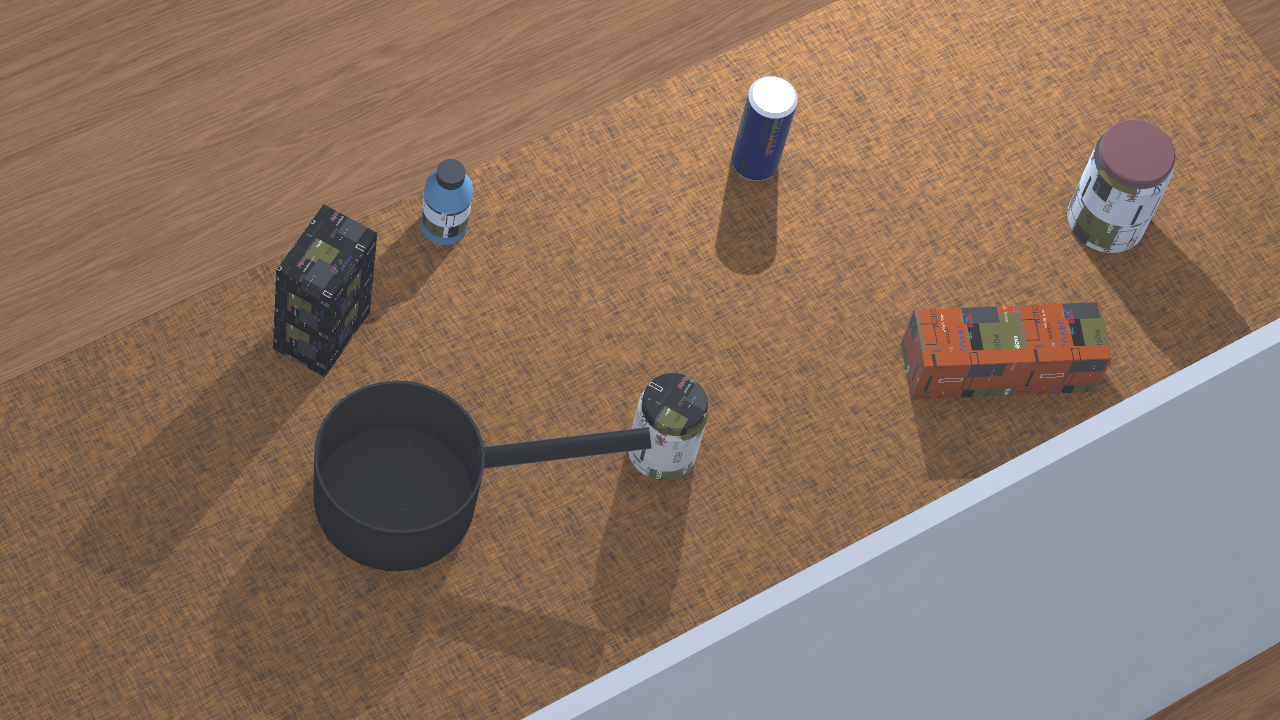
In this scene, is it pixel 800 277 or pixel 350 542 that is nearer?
pixel 350 542

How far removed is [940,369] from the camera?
337.7 centimetres

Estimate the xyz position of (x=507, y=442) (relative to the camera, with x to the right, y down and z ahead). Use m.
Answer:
(-0.137, 0.085, 3.350)

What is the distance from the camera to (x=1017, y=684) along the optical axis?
3512mm

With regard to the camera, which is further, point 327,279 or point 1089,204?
point 1089,204

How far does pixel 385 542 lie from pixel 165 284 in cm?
108.7

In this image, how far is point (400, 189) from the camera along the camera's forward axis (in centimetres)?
430.1

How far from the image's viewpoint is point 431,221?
3.423 m

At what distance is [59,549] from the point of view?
3232mm

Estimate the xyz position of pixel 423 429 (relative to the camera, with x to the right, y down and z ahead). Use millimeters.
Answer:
(-223, 72, 3334)

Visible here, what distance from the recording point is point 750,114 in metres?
3.443

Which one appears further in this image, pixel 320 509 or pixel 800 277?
pixel 800 277

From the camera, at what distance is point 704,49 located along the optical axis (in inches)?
175.92

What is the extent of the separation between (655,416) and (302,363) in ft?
1.260

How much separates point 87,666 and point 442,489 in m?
0.402

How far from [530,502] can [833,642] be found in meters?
0.474

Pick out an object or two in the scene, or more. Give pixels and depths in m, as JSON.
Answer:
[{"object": "can", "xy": [764, 128], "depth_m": 3.446}]

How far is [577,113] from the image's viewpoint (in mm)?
4393
